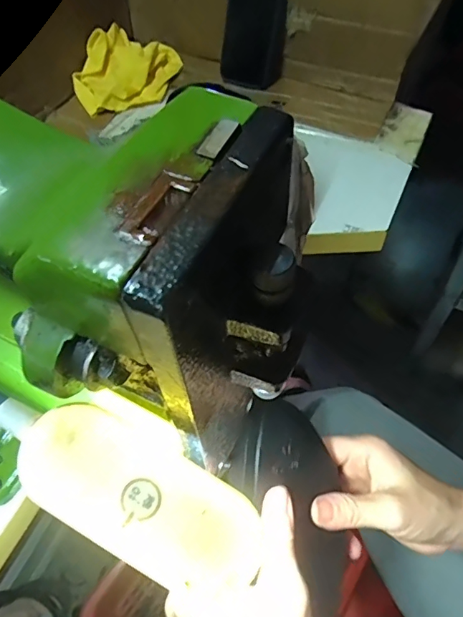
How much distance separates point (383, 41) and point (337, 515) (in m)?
0.630

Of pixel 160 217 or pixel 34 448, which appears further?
pixel 34 448

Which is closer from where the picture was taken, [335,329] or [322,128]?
[322,128]

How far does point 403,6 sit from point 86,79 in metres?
0.464

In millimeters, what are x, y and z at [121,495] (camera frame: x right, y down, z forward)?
(-33, 57, 144)

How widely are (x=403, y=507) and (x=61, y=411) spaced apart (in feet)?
0.827

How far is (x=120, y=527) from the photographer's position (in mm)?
141

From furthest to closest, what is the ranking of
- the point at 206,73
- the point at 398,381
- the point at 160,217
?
the point at 398,381 > the point at 206,73 > the point at 160,217

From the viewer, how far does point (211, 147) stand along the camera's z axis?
126mm

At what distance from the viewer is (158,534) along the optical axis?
0.468 ft

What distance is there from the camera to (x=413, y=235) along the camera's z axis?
4.376 ft

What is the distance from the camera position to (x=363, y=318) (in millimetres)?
1270

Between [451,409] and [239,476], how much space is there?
41.34 inches

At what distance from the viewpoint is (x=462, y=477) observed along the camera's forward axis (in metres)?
0.586

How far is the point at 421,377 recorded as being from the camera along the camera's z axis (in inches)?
47.32

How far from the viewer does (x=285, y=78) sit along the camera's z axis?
75.2cm

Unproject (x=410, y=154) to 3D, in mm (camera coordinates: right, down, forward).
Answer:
(243, -210, 646)

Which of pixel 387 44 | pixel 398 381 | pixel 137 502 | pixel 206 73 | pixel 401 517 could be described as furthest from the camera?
pixel 398 381

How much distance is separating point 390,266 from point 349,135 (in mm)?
717

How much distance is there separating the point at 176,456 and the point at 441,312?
899 mm

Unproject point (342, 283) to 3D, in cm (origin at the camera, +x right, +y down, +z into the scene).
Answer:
(29.9, -6.7, 128.3)

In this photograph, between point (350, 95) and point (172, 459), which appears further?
point (350, 95)

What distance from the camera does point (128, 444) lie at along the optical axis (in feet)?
0.490
